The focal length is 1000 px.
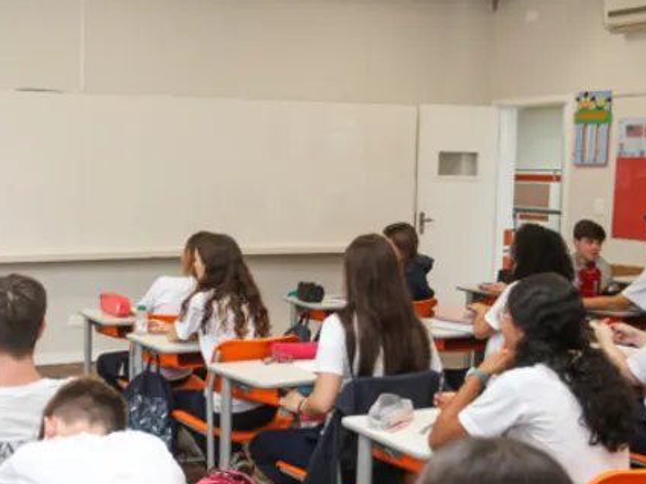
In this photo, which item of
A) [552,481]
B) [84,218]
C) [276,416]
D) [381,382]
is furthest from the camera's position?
[84,218]

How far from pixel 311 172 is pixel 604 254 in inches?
85.0

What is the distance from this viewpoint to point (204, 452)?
4437 millimetres

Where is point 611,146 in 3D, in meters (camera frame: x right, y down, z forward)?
(2.01, -0.67, 7.51)

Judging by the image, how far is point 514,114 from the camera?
852 centimetres

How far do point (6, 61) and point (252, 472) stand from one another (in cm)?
353

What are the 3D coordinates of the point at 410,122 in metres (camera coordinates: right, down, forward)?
(0.65, -0.92, 7.93)

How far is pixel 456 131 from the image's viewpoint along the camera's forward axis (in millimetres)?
8059

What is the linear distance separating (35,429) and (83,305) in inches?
181

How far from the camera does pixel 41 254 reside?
6479mm

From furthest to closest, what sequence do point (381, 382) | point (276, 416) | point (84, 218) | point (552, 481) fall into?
point (84, 218), point (276, 416), point (381, 382), point (552, 481)

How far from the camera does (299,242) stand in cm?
756

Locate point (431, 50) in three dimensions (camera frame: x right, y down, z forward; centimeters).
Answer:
(85, -153, 831)

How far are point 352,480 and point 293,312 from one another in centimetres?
391

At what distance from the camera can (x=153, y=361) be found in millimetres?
4191

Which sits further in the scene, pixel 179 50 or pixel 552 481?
pixel 179 50

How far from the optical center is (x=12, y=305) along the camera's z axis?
7.73ft

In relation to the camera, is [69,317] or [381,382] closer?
[381,382]

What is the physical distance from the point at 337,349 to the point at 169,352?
1021mm

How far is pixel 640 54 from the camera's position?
7.30m

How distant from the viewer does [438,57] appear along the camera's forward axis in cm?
835

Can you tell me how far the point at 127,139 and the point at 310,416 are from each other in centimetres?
392

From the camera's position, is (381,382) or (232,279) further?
(232,279)
